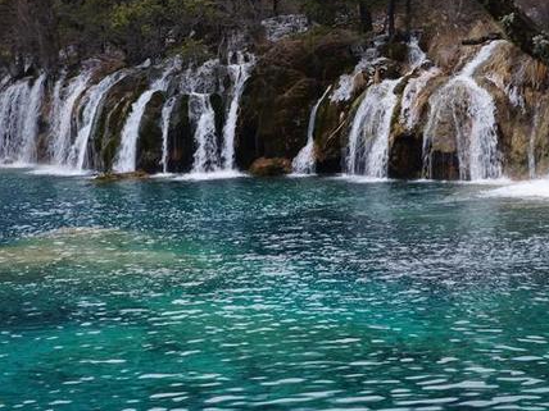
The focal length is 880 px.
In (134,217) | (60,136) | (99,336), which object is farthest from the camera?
(60,136)

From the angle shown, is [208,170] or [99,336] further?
[208,170]

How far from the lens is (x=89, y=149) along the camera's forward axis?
172ft

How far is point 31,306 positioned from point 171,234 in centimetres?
936

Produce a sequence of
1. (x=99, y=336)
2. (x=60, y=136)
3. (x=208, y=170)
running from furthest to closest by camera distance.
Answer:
(x=60, y=136)
(x=208, y=170)
(x=99, y=336)

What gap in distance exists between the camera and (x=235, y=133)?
47935 millimetres

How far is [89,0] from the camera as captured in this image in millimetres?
61143

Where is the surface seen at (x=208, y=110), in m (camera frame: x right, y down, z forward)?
(-3.65, -5.24, 48.61)

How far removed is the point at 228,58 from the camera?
177 ft

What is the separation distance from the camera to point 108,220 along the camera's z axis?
29465 millimetres

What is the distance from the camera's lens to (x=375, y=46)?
4813 cm

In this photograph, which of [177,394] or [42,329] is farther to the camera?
[42,329]

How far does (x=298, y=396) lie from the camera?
11.0m

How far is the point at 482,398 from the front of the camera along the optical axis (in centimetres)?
1058

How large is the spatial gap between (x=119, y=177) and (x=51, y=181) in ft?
12.3

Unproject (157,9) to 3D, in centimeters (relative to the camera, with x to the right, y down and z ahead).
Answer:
(-725, -1212, 5437)

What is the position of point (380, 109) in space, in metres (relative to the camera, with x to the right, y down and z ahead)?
(4.99, -4.53, 41.63)

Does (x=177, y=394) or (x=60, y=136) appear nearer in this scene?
(x=177, y=394)

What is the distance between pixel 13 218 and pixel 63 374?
19.9m

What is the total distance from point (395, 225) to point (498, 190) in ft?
30.1

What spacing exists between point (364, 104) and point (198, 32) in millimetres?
20477

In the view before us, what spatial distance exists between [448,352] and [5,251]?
1481 centimetres

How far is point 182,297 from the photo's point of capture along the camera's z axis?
17089 mm
